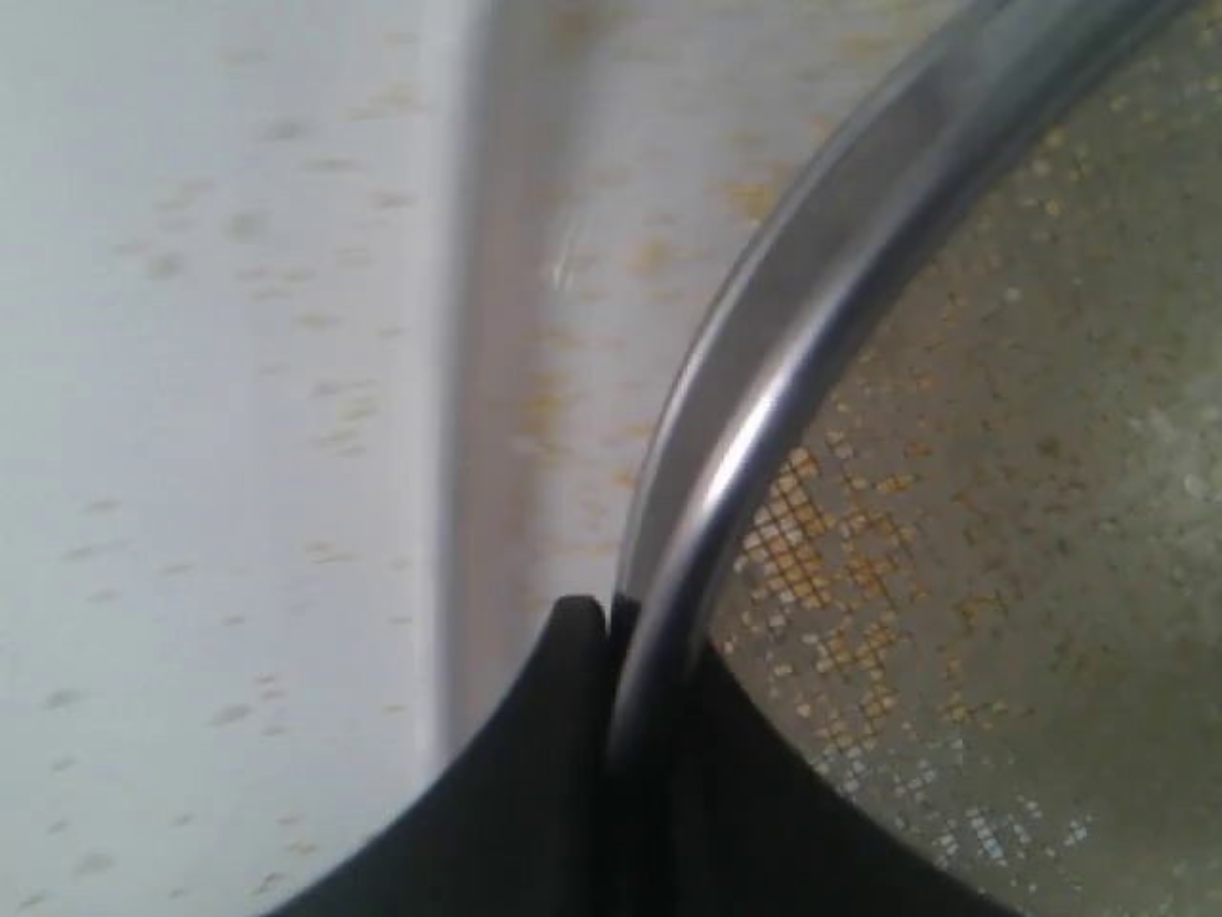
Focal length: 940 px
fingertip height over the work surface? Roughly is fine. 0.05 metres
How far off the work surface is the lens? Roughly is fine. 0.15 metres
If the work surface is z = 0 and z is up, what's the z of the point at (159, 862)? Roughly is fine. 0.00 metres
